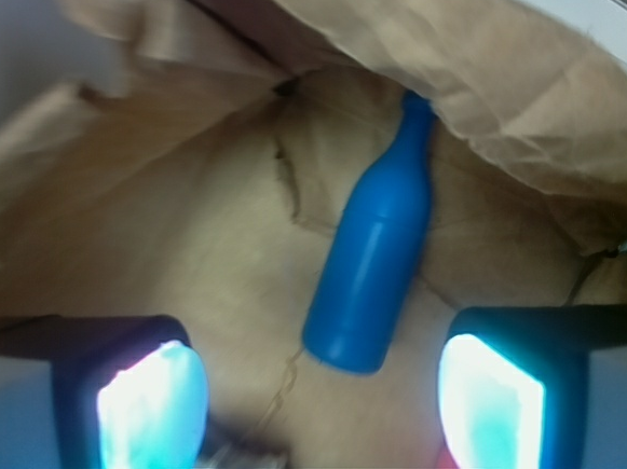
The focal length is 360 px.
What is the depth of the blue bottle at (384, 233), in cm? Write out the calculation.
Real size ≈ 3.1 cm
Endpoints: (342, 218), (422, 246)
Apparent size = sqrt((422 - 342)^2 + (246 - 218)^2) = 85 px
Distance from the camera = focal length * real size / apparent size = 360 * 3.1 / 85 = 13.1 cm
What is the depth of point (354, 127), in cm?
16.1
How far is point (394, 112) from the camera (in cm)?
15.7
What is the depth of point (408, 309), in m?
0.16
